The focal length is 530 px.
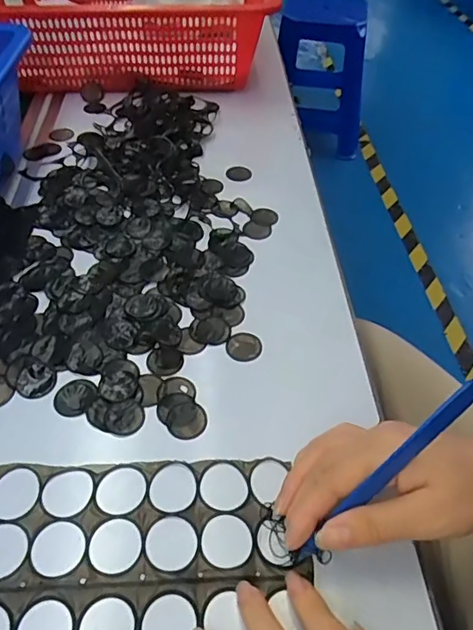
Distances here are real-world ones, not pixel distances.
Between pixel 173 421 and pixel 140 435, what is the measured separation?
0.024 metres

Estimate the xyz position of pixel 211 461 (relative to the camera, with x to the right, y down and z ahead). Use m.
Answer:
(-0.017, 0.096, 0.355)

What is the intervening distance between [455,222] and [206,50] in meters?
1.306

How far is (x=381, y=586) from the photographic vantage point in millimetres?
318

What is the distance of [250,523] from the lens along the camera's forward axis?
1.082ft

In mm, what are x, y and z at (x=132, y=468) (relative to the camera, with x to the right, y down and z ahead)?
(-68, 100, 350)

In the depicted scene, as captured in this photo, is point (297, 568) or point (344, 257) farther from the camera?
point (344, 257)

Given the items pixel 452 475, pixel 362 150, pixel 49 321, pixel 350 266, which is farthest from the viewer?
pixel 362 150

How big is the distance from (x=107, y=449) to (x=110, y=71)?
1.630 ft

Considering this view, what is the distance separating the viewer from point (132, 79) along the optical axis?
0.660 m

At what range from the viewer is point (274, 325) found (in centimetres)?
43.2

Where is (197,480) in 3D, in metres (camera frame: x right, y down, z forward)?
(-0.025, 0.107, 0.346)

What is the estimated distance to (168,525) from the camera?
32.7cm

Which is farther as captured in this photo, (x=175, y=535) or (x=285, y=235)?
(x=285, y=235)

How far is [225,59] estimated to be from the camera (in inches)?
25.31

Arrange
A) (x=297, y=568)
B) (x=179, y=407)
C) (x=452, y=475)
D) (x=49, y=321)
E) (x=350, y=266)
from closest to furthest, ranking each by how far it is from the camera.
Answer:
1. (x=452, y=475)
2. (x=297, y=568)
3. (x=179, y=407)
4. (x=49, y=321)
5. (x=350, y=266)

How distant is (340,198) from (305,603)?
1.565m

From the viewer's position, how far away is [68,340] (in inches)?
16.15

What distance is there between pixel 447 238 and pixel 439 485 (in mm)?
1511

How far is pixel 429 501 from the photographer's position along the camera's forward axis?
27.8 centimetres

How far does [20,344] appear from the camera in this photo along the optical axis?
1.344 feet

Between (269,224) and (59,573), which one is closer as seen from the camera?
(59,573)

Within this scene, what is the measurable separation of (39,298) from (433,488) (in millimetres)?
331
